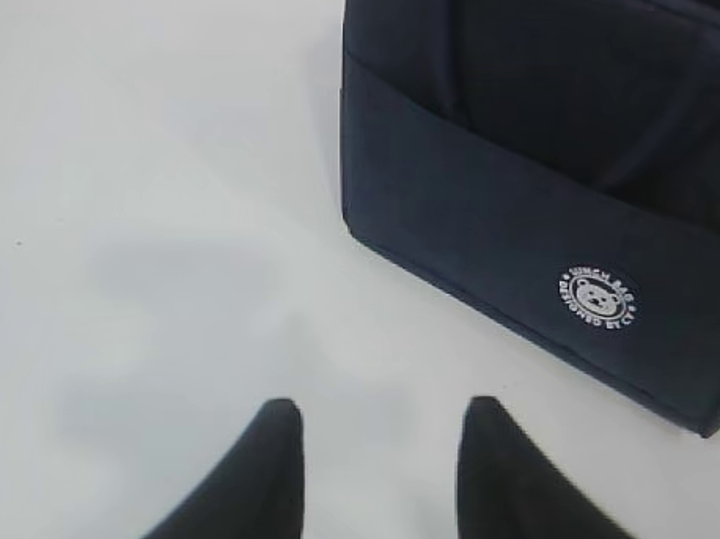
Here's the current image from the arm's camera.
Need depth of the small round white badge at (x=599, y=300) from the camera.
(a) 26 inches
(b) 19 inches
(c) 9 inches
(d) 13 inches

(d)

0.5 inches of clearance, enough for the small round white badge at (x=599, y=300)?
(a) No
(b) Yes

(a)

